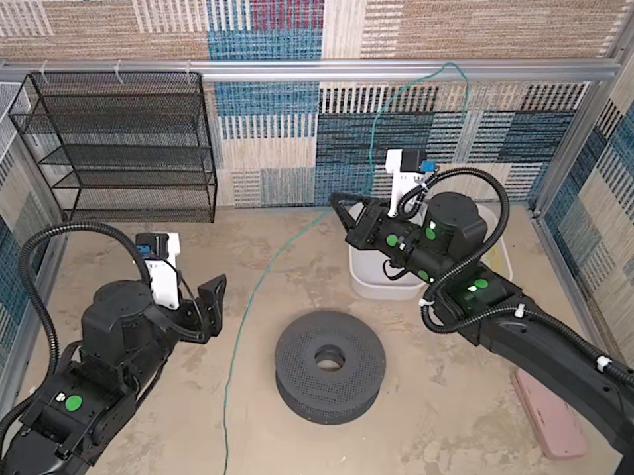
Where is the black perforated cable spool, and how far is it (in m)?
(346, 394), 0.861 m
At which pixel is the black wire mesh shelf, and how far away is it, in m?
(108, 147), 1.127 m
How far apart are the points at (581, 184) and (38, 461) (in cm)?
117.0
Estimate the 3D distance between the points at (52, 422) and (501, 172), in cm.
112.1
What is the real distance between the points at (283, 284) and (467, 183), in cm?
53.5
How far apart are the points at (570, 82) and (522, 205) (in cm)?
32.9
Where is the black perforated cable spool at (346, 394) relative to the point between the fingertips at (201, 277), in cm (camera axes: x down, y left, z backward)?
20.7, -22.2, -16.2
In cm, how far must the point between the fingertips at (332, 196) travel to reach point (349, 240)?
9.8
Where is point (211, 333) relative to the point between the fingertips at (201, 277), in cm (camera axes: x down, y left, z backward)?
6.8, -2.3, 7.3
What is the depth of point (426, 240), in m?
0.607
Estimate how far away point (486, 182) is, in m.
0.644
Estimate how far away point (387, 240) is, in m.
0.667
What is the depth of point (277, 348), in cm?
92.3
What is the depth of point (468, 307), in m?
0.582
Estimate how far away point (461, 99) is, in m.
1.068
